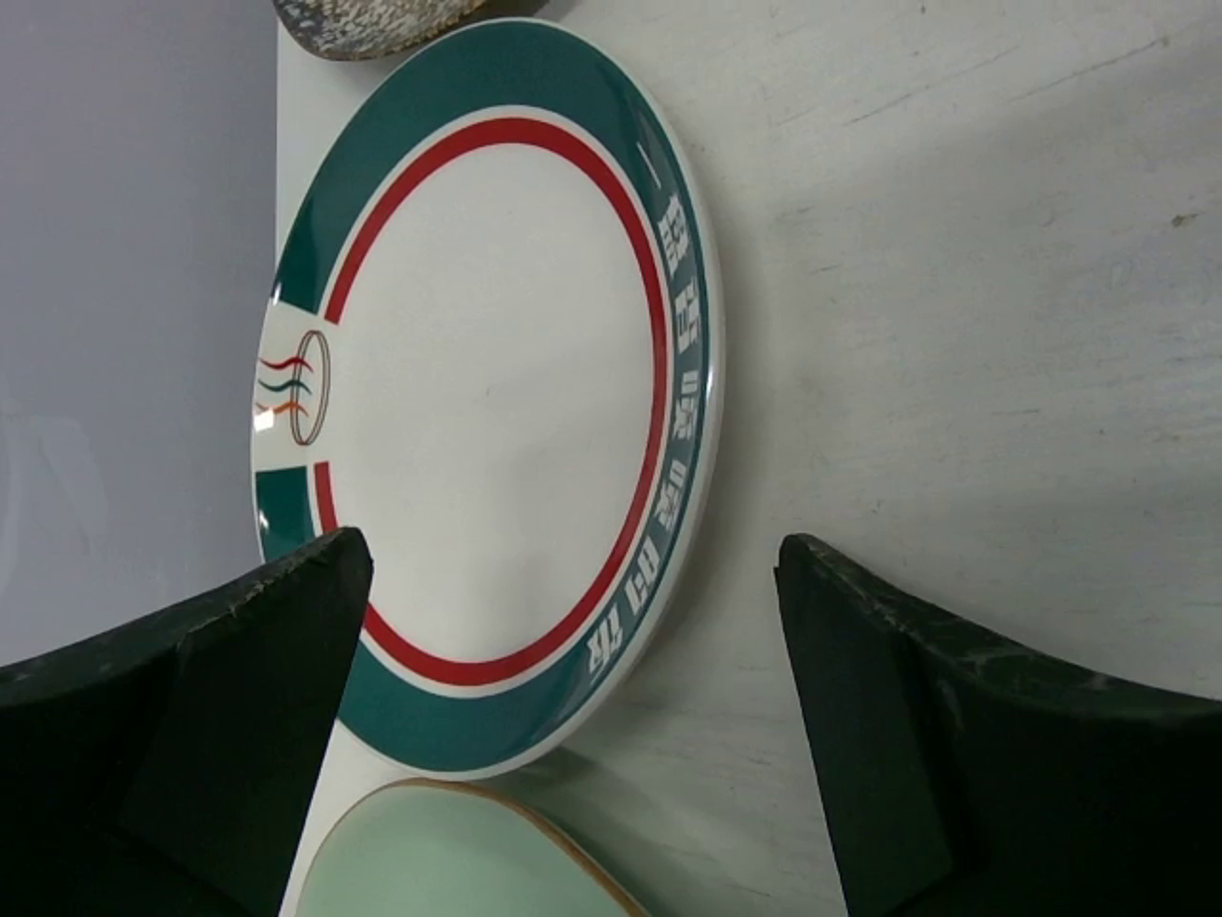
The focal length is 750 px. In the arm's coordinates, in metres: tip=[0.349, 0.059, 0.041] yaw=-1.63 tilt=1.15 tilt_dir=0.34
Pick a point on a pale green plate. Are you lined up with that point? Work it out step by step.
Pale green plate: at (426, 849)
Where the gripper would land if lowered vertically: (629, 550)
Gap right in the picture: about -0.068 m
Gap up in the picture: about -0.080 m
Picture right, in the arm's axes = (cos(yaw), sin(yaw)) = (cos(-1.63), sin(-1.63)) = (-0.059, -0.998)
Picture up, in the arm's axes = (-sin(yaw), cos(yaw)) = (0.998, -0.059)
Move = gap right * picture right + gap up * picture up = -0.068 * (-0.059, -0.998) + (-0.080) * (0.998, -0.059) = (-0.076, 0.073) m
Goal = tip + move = (0.349, 0.059) + (-0.076, 0.073) = (0.273, 0.132) m
Distance to move = sqrt((-0.076)^2 + 0.073^2) = 0.105 m
Lined up (within 0.02 m)? 0.105 >= 0.02, so no
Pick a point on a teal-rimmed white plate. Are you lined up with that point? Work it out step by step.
Teal-rimmed white plate: at (489, 371)
Where the gripper would land if lowered vertically: (629, 550)
Gap right in the picture: about -0.055 m
Gap up in the picture: about 0.050 m
Picture right, in the arm's axes = (cos(yaw), sin(yaw)) = (cos(-1.63), sin(-1.63)) = (-0.059, -0.998)
Picture up, in the arm's axes = (-sin(yaw), cos(yaw)) = (0.998, -0.059)
Move = gap right * picture right + gap up * picture up = -0.055 * (-0.059, -0.998) + 0.050 * (0.998, -0.059) = (0.053, 0.052) m
Goal = tip + move = (0.349, 0.059) + (0.053, 0.052) = (0.402, 0.111) m
Distance to move = sqrt(0.053^2 + 0.052^2) = 0.074 m
Lined up (within 0.02 m)? 0.074 >= 0.02, so no
